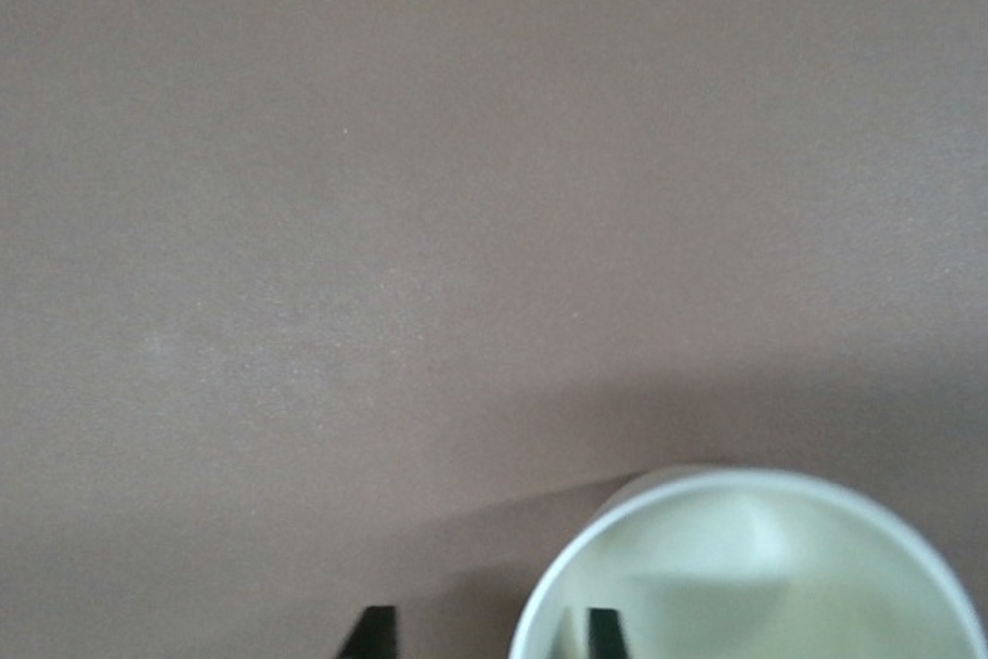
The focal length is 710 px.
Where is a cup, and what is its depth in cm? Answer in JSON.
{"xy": [766, 588], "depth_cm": 18.7}
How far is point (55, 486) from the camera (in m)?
0.20
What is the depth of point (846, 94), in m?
0.19
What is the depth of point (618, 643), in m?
0.14
